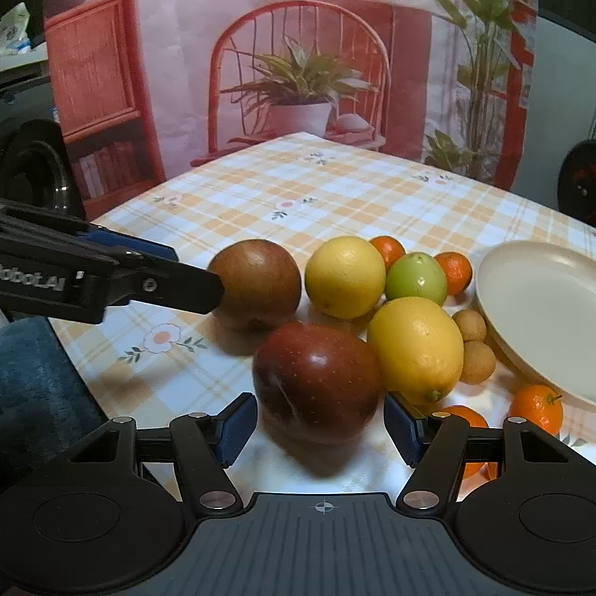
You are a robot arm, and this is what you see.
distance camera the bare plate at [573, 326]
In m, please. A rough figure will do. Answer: roughly 0.23 metres
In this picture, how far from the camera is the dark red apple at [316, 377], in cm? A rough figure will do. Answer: roughly 13 centimetres
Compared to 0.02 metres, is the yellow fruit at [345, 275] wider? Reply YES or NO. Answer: YES
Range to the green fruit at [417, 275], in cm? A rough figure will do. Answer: roughly 22 centimetres
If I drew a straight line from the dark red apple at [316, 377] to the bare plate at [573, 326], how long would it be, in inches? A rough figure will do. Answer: roughly 9 inches
